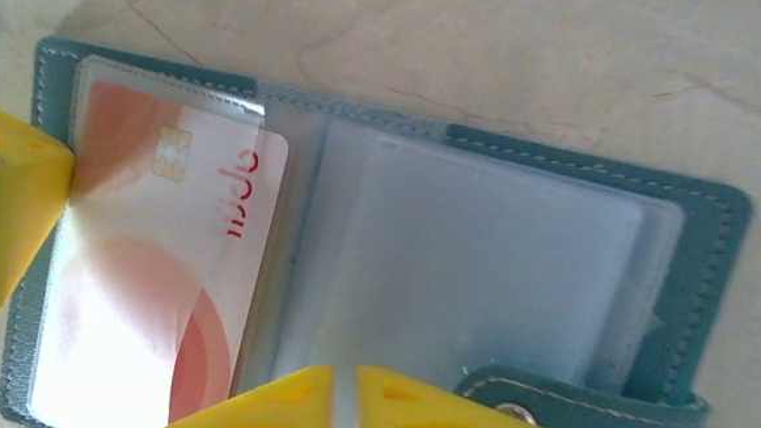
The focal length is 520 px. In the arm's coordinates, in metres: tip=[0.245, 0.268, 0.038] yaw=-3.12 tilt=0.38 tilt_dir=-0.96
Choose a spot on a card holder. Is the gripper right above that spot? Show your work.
Card holder: pixel (415, 223)
Spot straight below the gripper: (369, 333)
Error right in the image ≈ 0.011 m
Error up in the image ≈ 0.026 m
Image right, in the arm's axes = (cos(yaw), sin(yaw)) = (cos(-3.12), sin(-3.12)) = (-1.000, -0.022)
Image up, in the arm's axes = (-sin(yaw), cos(yaw)) = (0.022, -1.000)
Move = error right × image right + error up × image up = 0.011 × (-1.000, -0.022) + 0.026 × (0.022, -1.000) = (-0.010, -0.026) m
Goal = tip + move = (0.245, 0.268) + (-0.010, -0.026) = (0.235, 0.242) m
Length of the move = √((-0.010)² + (-0.026)²) = 0.028 m
Lined up (within 0.02 m)? 0.028 ≥ 0.02, so no
